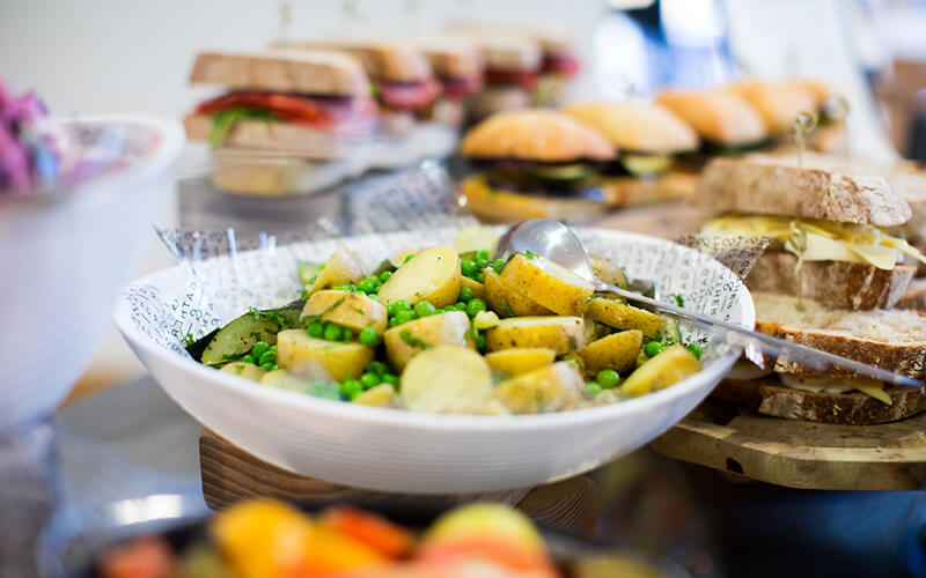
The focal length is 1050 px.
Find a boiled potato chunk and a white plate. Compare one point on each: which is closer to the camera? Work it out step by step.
Boiled potato chunk: pixel (538, 333), depth ≈ 46.7 cm
White plate: pixel (405, 432), depth ≈ 38.6 cm
Comparison: 38.6 < 46.7
Closer: white plate
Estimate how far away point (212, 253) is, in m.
0.594
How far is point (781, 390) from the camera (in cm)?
59.6
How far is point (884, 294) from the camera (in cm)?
67.4
